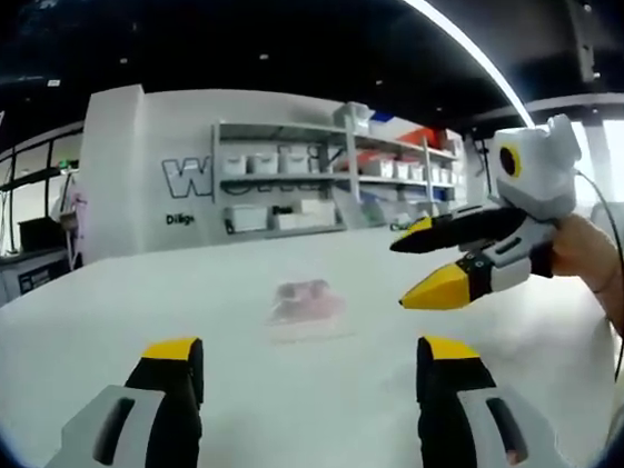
The nearer to the camera, of the white table seen at <283, 416> and the resealable bag seen at <306, 306>, is the white table.
Along the camera's viewing axis, pixel <127, 113> is 1.93 m out.
From the viewpoint of this photo, pixel <407, 198> is 3.54 m away.
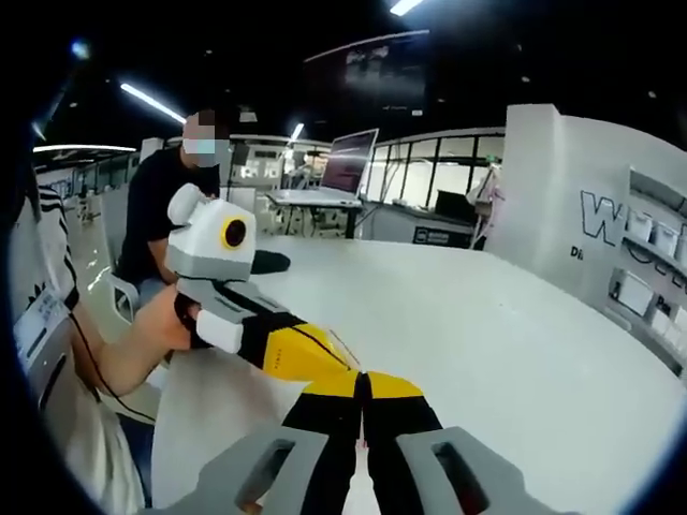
The nearer to the camera, of pixel <346, 290> and the monitor seen at <349, 161>, is pixel <346, 290>.
Along the camera's viewing axis, pixel <291, 365> is 0.12 m out.
From the viewpoint of this photo, pixel <522, 399> is 0.18 m away.
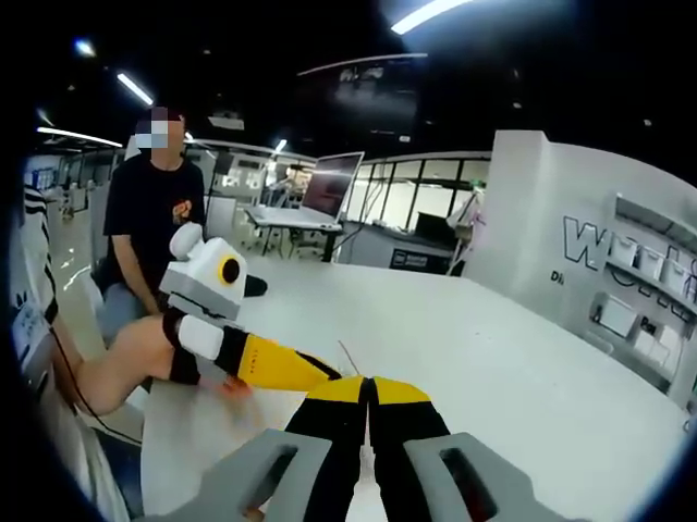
The nearer to the camera, of pixel <466, 218> and pixel <529, 257>, is pixel <529, 257>.
Along the camera's viewing axis, pixel <181, 255> is 0.15 m out.
From the viewpoint of this photo, pixel <536, 161> is 1.90 m away.
